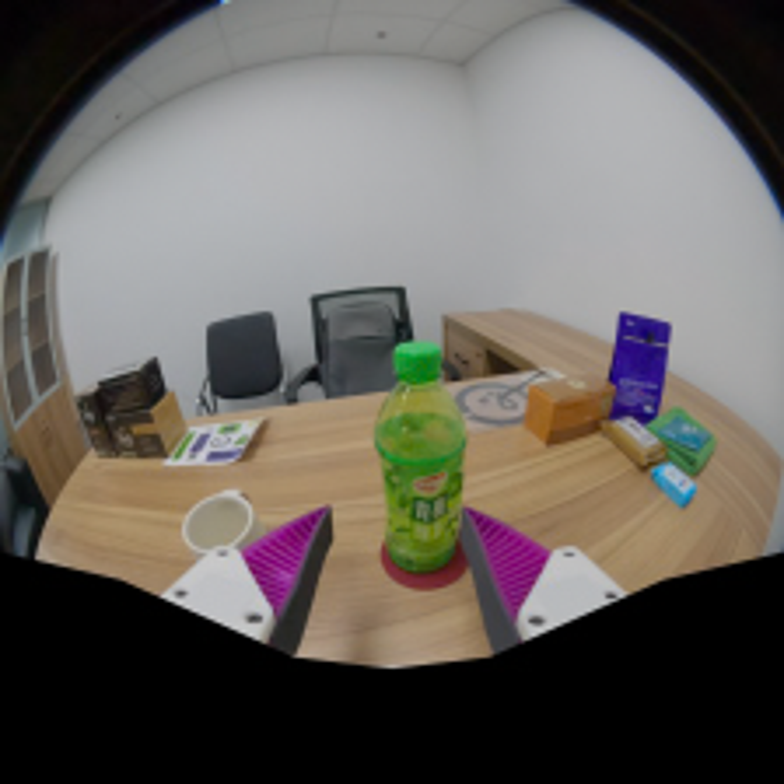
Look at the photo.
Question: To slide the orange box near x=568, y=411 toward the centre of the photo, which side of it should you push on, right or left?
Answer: right

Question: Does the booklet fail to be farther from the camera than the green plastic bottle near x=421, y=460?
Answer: no

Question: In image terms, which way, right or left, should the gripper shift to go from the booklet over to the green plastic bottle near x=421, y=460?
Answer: right

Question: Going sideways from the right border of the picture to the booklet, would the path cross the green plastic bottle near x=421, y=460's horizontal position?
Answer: yes

